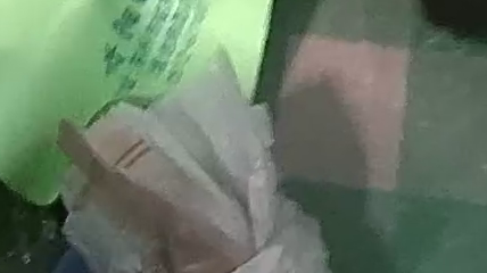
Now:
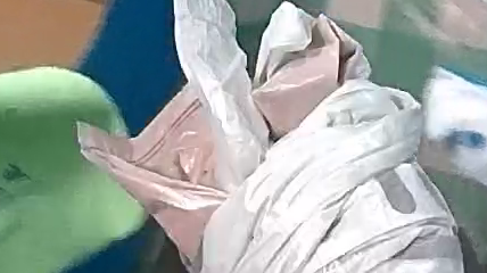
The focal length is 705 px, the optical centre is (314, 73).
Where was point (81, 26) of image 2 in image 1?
out of view
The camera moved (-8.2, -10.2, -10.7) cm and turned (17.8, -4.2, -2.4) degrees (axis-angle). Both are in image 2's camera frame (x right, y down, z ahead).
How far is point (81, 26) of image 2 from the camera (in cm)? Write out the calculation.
In image 1: out of view, so can't triangulate
Depth ≈ 40.4 cm
